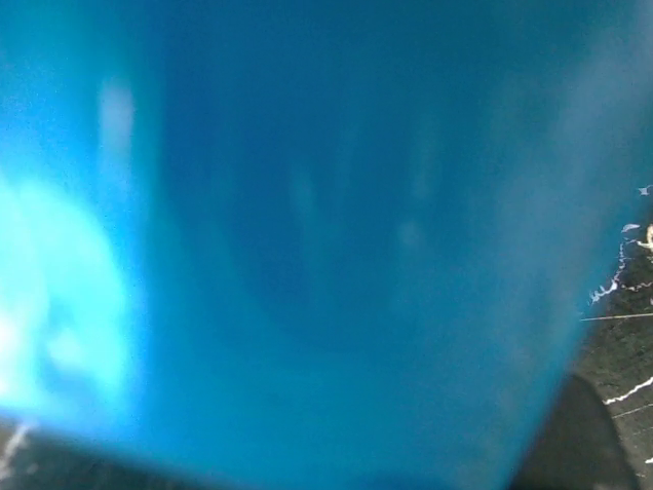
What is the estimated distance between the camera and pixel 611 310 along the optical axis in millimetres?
176

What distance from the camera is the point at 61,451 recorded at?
3.0 cm

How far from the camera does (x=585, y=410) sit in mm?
32

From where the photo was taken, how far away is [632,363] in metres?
0.17

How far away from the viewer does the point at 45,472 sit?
31mm

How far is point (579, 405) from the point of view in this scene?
0.107ft

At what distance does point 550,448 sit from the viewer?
3.1 cm
